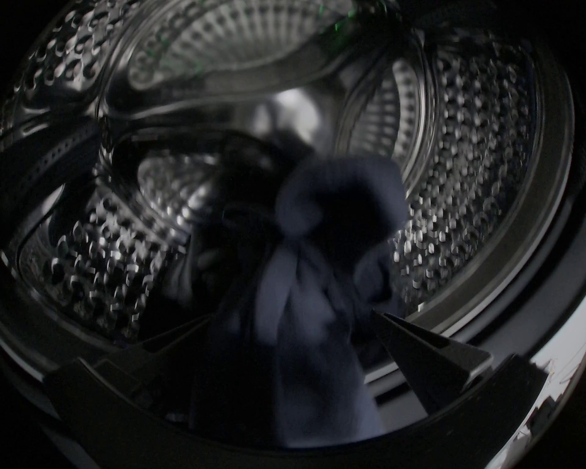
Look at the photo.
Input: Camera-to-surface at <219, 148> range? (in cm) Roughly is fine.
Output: 15
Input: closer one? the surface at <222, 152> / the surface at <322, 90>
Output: surface at <322, 90>
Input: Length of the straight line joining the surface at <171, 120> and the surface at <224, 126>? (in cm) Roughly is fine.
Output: 6
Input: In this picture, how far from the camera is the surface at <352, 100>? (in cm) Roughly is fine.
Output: 14
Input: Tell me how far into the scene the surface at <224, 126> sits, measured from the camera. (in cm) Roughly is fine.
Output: 14
